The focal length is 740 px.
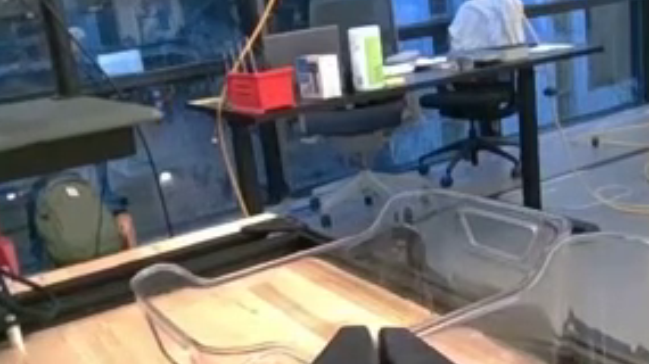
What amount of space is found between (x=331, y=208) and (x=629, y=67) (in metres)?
2.725

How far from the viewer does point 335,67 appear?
2.556 meters

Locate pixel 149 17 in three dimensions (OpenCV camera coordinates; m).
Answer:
(-0.869, -0.811, 3.707)

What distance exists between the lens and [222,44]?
152.01 inches

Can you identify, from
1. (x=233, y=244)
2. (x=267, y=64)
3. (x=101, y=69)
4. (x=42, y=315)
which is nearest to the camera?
(x=42, y=315)

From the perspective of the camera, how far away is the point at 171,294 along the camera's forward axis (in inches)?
29.31

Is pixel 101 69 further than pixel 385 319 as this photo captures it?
Yes

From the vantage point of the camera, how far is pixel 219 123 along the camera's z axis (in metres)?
2.766

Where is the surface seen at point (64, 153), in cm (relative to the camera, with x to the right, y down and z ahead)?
(-36.3, -3.9, 103.3)

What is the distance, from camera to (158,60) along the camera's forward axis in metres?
3.745

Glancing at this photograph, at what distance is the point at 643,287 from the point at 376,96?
213.4 centimetres

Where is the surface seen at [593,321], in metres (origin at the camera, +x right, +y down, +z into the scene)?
(0.172, 0.090, 0.471)

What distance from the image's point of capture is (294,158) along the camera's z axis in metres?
3.957

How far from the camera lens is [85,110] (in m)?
1.229

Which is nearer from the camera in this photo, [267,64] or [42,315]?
[42,315]

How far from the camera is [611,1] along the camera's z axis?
512.9cm

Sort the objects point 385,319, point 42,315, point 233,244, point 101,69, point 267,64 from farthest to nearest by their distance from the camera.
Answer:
point 101,69
point 267,64
point 233,244
point 42,315
point 385,319

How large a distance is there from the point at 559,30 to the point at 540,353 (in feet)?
15.726

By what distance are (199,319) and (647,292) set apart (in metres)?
0.394

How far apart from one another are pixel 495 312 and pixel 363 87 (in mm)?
2064

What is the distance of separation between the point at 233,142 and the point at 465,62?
947 millimetres

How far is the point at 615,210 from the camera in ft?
10.800
